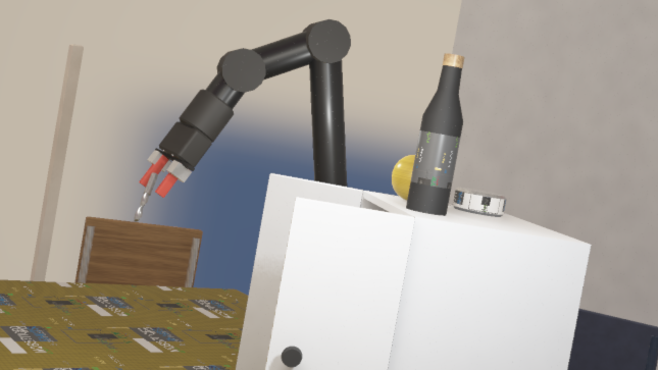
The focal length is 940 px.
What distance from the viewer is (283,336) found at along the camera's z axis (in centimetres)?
123.5

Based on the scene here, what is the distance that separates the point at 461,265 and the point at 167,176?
601 mm

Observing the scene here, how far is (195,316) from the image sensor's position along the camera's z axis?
2.22 m

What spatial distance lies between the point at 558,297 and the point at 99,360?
887mm

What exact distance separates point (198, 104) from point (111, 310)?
0.70 meters

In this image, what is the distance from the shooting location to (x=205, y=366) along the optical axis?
182.9 centimetres

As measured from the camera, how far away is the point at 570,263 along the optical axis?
1.29 m

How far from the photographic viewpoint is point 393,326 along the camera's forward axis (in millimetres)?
1246

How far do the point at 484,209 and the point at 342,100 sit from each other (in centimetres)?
36.5

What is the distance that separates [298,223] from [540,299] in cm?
35.4

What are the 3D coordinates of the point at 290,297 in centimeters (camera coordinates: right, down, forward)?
(-5.0, 14.6, 123.1)

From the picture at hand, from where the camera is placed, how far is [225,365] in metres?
1.86

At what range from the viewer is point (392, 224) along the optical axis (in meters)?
1.23

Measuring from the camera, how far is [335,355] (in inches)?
48.92

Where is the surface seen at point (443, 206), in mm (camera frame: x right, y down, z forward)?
(164, 31, 1342)

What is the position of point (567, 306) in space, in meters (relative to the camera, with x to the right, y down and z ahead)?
(0.332, 0.169, 1.296)

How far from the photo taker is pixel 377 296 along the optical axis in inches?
48.84
